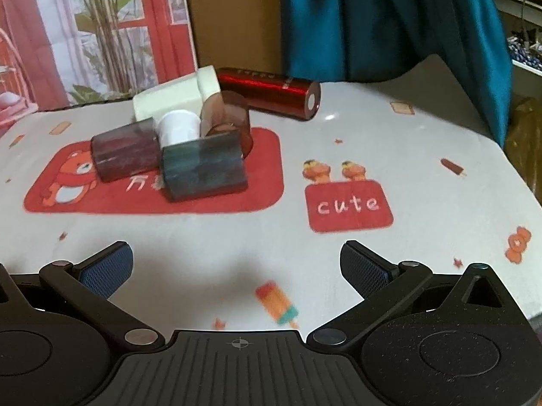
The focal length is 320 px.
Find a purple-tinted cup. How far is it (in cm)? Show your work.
Position in the image: (125, 151)
Edges: (119, 127), (132, 175)
Size in pixels = √((132 − 119)² + (175 − 127)²) = 50 px
Actual size ≈ 6.6 cm
Distance = focal length × actual size / size in pixels = 320 × 6.6 / 50 = 42.2 cm
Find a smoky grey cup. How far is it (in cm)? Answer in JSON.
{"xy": [204, 171], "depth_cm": 34.0}
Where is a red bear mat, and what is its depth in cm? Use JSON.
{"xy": [80, 201], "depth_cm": 38.4}
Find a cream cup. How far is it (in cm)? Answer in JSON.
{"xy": [174, 98], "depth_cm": 45.0}
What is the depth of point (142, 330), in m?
0.059
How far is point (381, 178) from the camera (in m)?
0.361
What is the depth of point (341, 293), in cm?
25.3
